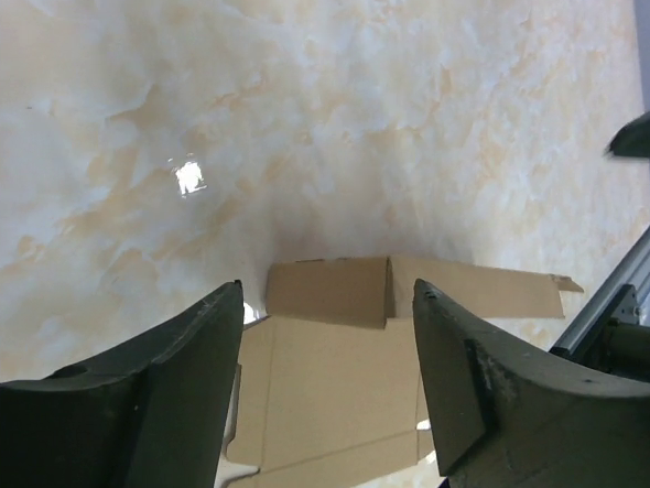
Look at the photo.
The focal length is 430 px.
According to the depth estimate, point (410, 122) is 28 cm from the camera.
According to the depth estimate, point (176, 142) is 19 cm from the camera.
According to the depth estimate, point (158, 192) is 19 cm from the camera.
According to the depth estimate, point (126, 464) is 7 cm from the camera.
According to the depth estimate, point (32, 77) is 16 cm from the camera.
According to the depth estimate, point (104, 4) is 17 cm from the camera.
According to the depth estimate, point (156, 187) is 19 cm from the camera.
